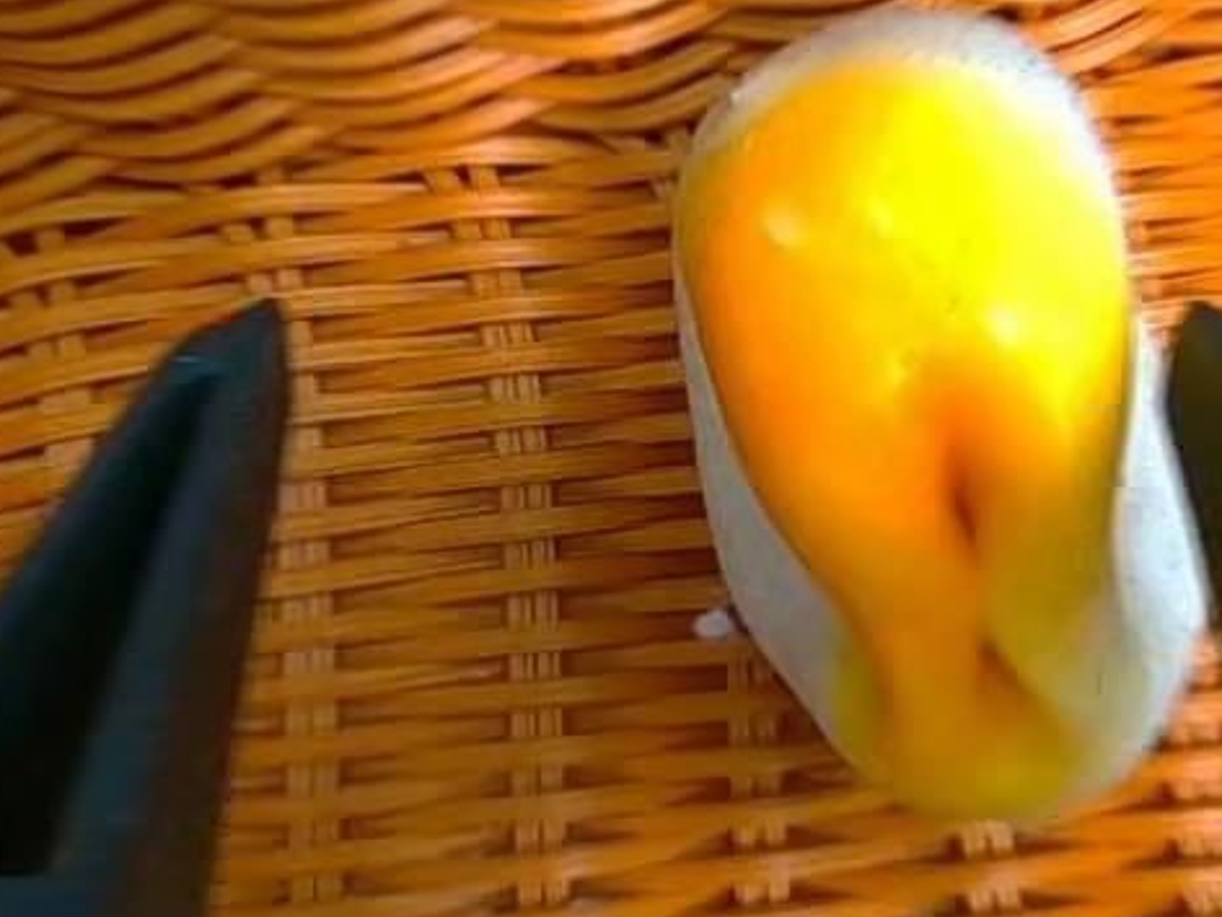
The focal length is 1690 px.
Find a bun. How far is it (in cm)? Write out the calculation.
Pixel: (935, 519)
Opposite edges: (855, 16), (1010, 819)
Size in the image = √((1010 − 855)² + (819 − 16)²) = 818 px
Physical size ≈ 7.1 cm
Depth = focal length × physical size ÷ size in the image = 1690 × 7.1 ÷ 818 = 14.7 cm
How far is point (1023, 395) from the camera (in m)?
0.133
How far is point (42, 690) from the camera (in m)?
0.100
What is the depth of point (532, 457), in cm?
18.4
